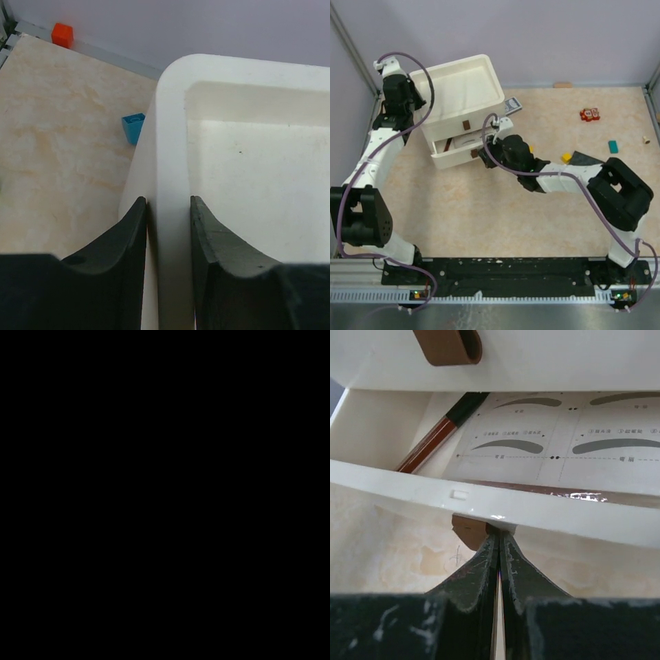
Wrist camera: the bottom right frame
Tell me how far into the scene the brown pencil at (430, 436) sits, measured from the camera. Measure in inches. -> 9.0
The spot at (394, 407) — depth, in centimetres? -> 24.1
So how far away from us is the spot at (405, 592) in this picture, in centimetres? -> 31.1
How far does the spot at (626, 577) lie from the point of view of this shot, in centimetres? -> 22.7
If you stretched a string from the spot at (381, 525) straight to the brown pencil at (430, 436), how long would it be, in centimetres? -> 17.2
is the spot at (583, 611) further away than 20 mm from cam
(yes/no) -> Yes.
